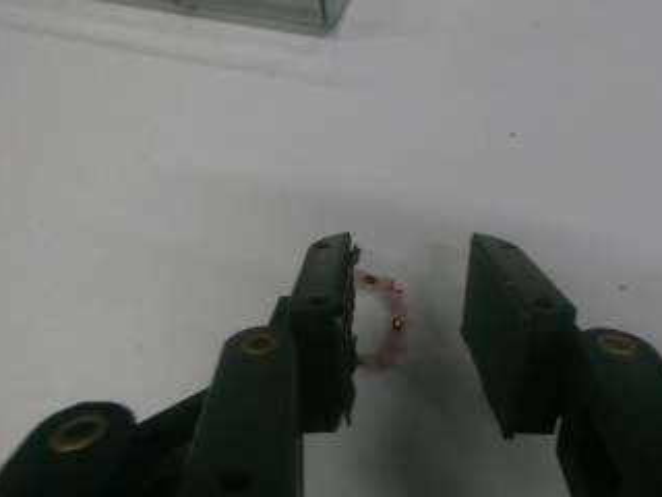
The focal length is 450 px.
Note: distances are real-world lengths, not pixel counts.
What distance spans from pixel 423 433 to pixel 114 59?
0.173 m

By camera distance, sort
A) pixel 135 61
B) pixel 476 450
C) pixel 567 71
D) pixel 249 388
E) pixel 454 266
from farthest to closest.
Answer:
pixel 135 61
pixel 567 71
pixel 454 266
pixel 476 450
pixel 249 388

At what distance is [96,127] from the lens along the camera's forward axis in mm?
164

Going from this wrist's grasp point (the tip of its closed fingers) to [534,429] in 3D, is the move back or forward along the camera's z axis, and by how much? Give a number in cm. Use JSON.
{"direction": "back", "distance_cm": 4.0}

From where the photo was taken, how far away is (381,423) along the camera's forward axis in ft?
0.368

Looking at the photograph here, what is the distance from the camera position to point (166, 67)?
17.4cm

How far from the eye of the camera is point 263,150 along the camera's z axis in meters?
0.153

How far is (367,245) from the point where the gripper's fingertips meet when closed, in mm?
25

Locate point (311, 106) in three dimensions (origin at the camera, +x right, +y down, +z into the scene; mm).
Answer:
(-7, -50, 159)

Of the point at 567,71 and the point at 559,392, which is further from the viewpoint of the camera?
the point at 567,71

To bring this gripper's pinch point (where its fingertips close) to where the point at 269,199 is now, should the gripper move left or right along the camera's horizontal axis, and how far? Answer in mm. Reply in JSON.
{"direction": "left", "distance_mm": 36}

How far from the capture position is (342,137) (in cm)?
15.2

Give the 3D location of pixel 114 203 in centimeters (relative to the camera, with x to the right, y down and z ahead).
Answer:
(-6.9, -1.4, 14.9)

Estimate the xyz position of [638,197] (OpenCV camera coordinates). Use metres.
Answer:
(0.096, -0.016, 0.133)

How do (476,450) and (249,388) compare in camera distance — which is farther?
(476,450)

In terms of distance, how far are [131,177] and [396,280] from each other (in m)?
0.093

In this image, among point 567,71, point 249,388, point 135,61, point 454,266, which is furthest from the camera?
point 135,61

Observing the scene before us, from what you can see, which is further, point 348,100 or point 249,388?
point 348,100

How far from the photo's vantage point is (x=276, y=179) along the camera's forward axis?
147 mm

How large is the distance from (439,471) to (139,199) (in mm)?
119

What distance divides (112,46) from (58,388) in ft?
0.426

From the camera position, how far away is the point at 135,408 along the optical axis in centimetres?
12.0

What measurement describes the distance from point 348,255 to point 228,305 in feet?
0.161

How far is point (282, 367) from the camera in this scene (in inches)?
2.64

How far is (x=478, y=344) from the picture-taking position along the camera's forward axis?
3.38 inches

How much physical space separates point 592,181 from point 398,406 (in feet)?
0.306

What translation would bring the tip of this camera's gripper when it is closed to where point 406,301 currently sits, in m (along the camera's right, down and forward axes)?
(0.004, 0.008, 0.014)
